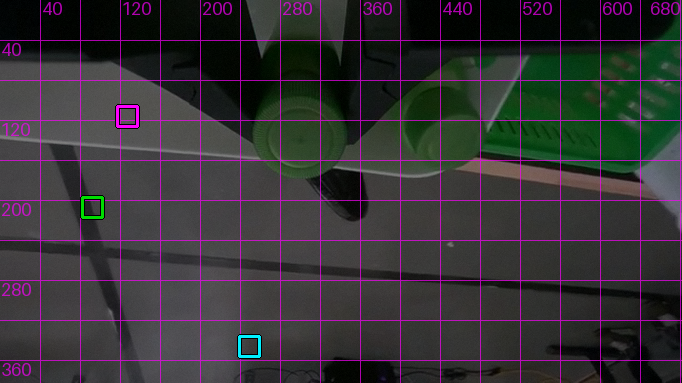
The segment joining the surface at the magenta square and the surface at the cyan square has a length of 2.4 metres.
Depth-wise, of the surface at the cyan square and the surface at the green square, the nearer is the surface at the green square.
